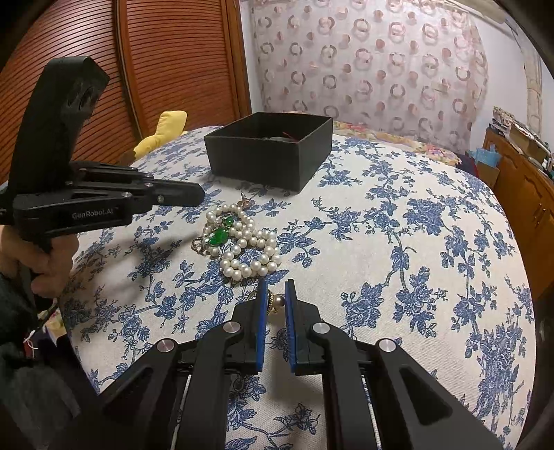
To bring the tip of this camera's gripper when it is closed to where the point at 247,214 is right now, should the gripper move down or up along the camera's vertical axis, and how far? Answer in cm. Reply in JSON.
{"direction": "up", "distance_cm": 5.6}

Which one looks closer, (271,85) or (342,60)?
(342,60)

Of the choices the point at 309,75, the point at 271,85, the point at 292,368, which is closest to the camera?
the point at 292,368

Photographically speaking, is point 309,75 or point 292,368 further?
point 309,75

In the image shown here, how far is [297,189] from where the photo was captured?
0.23 metres

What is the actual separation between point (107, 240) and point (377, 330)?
287mm

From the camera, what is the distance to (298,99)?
1.88 meters

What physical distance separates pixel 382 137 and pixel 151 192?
132.5 cm

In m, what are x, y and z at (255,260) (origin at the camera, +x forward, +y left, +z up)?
(0.151, 0.015, -0.019)

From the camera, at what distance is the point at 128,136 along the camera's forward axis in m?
0.71

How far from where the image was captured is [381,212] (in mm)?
195

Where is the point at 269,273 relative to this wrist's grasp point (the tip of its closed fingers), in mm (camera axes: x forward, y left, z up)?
(27, 6, 7)

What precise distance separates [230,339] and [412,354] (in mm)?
111

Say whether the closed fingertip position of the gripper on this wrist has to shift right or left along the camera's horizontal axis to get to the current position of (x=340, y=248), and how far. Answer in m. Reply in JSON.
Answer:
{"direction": "right", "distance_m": 0.051}

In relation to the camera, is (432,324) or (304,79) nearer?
(432,324)

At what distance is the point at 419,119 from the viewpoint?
1.42 metres

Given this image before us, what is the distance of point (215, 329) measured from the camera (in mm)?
77

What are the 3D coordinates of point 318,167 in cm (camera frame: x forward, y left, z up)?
(26.4, -5.5, 8.5)

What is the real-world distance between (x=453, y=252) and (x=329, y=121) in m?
0.22

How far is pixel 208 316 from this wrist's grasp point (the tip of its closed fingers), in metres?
0.05

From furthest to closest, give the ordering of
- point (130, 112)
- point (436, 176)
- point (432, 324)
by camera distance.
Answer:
1. point (130, 112)
2. point (436, 176)
3. point (432, 324)

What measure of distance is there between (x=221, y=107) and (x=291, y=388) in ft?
4.57

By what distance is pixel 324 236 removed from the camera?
179 mm

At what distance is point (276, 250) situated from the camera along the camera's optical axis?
16.2 centimetres

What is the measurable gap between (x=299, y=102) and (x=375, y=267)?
2.23m

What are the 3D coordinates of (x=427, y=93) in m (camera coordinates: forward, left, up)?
(1.219, -1.334, 1.234)

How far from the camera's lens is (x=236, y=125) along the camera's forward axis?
0.28 metres
